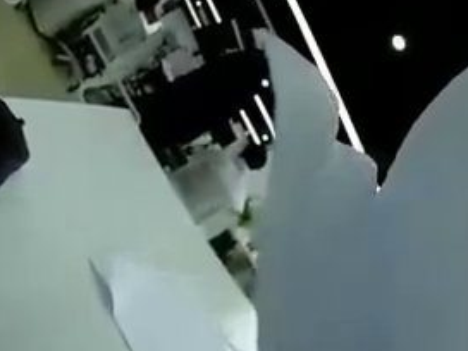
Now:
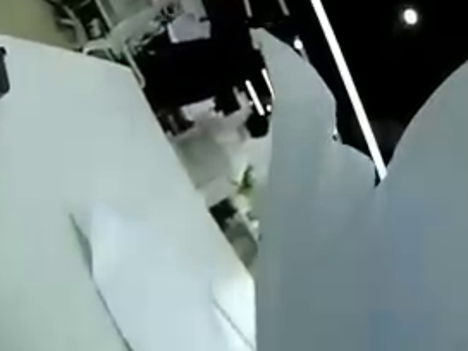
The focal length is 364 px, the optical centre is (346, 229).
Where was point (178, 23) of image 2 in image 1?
[171, 58]
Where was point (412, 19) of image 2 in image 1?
[400, 45]
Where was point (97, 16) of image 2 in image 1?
[92, 52]
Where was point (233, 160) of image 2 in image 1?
[232, 192]
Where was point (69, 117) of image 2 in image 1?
[80, 168]
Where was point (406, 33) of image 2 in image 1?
[396, 57]
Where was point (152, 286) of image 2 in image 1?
[164, 321]
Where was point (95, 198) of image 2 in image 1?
[109, 244]
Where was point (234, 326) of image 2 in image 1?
out of view
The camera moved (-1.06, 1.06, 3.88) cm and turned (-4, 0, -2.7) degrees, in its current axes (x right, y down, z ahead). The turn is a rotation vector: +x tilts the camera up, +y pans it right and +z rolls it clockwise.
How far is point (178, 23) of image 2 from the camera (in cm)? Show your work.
In image 1: (171, 58)
Lens distortion: too large to triangulate
Depth ≈ 236.4 cm
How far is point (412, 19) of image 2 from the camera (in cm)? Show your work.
In image 1: (400, 45)
Lens distortion: too large to triangulate
Depth ≈ 281.9 cm
